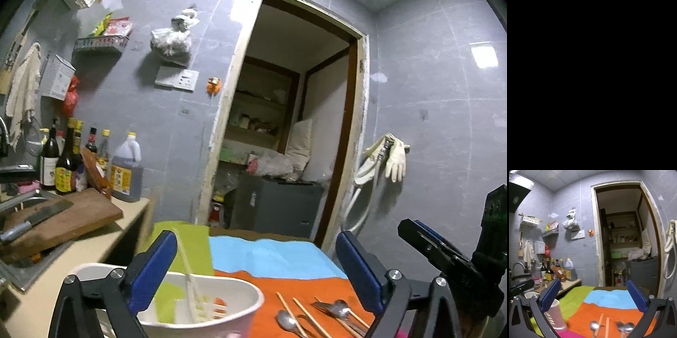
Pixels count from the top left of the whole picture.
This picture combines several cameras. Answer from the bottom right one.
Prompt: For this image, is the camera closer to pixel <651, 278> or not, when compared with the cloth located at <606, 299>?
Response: No.

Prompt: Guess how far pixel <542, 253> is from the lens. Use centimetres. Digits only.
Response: 88.6

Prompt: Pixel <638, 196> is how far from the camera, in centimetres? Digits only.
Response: 114.5

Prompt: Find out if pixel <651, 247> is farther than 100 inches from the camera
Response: No.

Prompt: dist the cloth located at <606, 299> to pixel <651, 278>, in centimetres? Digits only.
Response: 97.0

